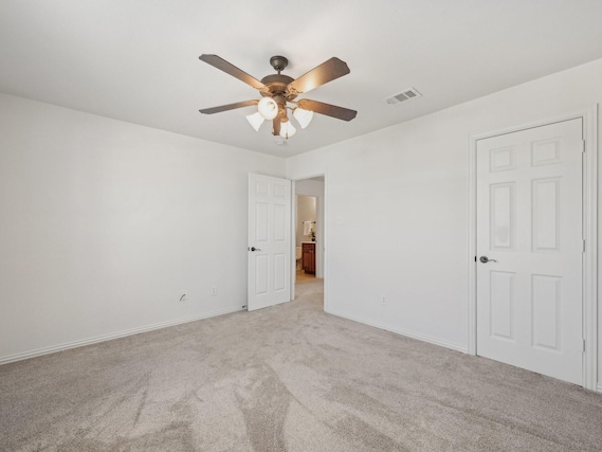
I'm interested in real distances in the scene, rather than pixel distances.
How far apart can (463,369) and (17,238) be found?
427 cm

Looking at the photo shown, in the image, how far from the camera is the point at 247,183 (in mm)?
4468

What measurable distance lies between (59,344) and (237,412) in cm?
229

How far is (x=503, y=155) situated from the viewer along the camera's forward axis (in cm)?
253

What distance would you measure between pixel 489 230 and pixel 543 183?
57 cm

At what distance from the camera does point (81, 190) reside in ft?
10.2

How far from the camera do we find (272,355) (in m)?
2.77

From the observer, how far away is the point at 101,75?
238cm

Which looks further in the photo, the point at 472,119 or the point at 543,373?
the point at 472,119

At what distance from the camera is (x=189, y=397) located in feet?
6.88

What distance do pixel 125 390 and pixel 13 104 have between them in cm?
282

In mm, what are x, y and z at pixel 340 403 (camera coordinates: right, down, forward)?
(280, 1251, 1982)

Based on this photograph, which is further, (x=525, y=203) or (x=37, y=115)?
(x=37, y=115)

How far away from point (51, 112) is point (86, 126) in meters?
0.29

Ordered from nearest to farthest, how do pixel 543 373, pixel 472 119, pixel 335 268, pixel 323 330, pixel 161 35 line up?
pixel 161 35, pixel 543 373, pixel 472 119, pixel 323 330, pixel 335 268

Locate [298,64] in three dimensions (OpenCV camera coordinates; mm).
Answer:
(-11, -1212, 2121)

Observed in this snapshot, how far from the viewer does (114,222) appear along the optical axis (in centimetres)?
332

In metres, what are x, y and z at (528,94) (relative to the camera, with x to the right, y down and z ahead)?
(1.97, -1.14, 2.38)

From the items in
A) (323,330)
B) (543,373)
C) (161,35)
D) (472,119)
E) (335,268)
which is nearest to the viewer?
(161,35)

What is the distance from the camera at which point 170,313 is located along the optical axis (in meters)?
3.71

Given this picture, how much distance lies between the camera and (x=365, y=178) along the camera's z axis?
3.73m

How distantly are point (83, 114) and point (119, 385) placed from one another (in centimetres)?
274

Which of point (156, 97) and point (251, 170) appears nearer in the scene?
point (156, 97)
